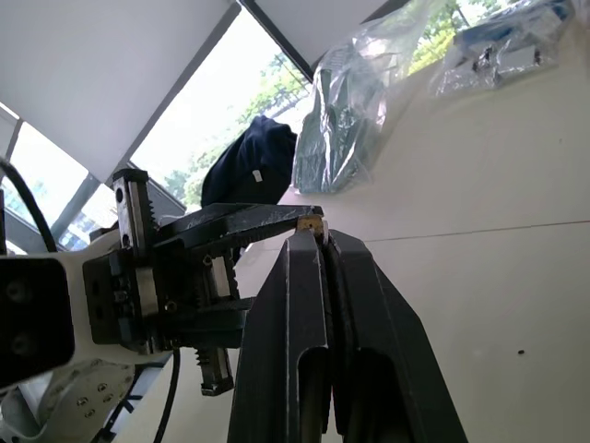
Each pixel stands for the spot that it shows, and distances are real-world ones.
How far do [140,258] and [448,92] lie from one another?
16.82 inches

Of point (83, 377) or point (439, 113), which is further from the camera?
point (439, 113)

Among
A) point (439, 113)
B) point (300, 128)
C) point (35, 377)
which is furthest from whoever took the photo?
point (300, 128)

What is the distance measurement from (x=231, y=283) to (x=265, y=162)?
32.76 inches

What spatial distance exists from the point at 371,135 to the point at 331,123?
0.197 ft

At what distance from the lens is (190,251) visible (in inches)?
5.54

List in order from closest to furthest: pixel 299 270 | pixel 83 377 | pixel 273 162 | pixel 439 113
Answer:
pixel 299 270 → pixel 83 377 → pixel 439 113 → pixel 273 162

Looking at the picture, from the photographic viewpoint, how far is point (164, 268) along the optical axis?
14.6 cm

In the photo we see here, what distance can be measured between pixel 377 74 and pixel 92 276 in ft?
1.590

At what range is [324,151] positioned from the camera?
519 millimetres

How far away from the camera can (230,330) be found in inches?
4.86

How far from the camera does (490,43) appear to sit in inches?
16.20

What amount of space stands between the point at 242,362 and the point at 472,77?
0.456 metres

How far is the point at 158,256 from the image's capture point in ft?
0.475

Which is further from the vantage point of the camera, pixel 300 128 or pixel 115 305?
pixel 300 128

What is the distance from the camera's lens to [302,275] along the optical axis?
72mm

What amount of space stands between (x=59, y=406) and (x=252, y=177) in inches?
34.91

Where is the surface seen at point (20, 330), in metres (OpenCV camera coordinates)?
(-0.090, 0.037, 0.120)

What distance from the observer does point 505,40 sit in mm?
396

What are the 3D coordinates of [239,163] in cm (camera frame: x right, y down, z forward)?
(-14.9, -16.4, 107.5)

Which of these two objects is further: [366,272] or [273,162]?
[273,162]

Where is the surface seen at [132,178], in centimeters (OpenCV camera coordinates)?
(-6.3, -1.6, 14.6)

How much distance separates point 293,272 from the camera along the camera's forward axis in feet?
0.239
